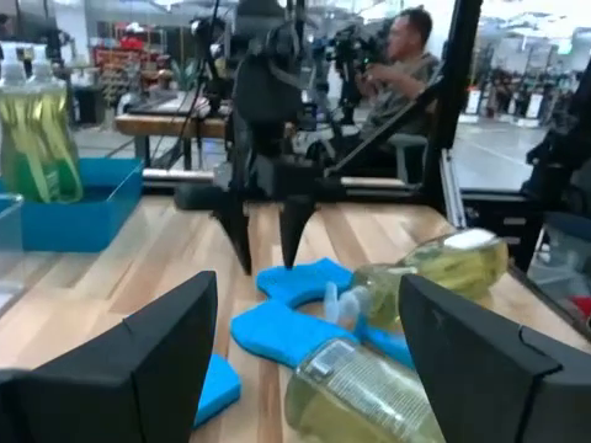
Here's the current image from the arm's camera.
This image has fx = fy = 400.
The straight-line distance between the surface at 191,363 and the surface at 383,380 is 19.4 cm.
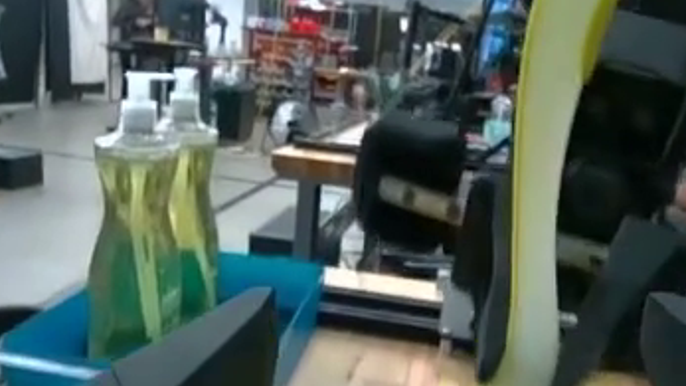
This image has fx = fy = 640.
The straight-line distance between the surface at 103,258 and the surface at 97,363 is 8.4 cm.
